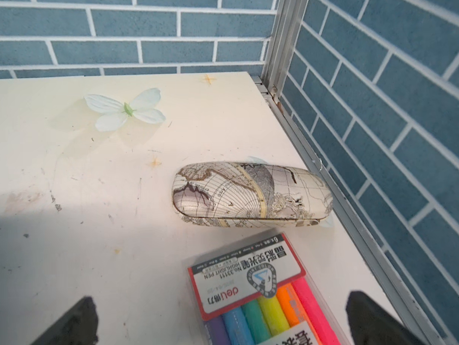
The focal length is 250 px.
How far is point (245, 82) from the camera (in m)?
0.444
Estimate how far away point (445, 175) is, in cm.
22.6
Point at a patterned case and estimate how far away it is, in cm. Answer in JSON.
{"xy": [224, 193], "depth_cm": 22.7}
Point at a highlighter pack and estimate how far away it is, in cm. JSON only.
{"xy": [274, 333], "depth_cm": 18.3}
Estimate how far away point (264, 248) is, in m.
0.224
